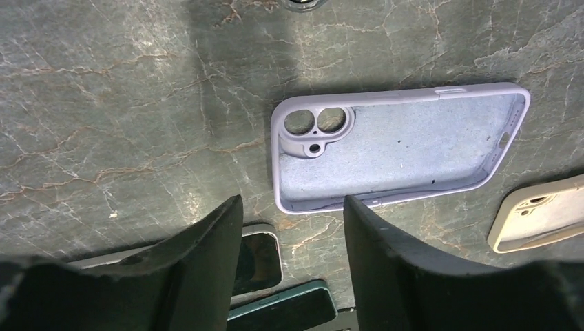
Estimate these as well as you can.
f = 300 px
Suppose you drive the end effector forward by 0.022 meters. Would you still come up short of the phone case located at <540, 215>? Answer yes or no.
Yes
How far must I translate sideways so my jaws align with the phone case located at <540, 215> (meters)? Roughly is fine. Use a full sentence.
To be in line with the phone case located at <540, 215>, the fingertips should slide 0.22 meters to the right.
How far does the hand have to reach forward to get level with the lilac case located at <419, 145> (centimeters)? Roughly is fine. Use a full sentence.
Measured along the approach axis, the fingertips are short of the lilac case located at <419, 145> by 5 centimeters.
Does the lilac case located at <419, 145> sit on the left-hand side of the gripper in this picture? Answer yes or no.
No
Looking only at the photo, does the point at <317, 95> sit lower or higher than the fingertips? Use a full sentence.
The point at <317, 95> is higher in the photo.
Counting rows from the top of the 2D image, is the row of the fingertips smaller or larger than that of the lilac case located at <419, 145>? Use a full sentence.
The row number is larger for the fingertips.
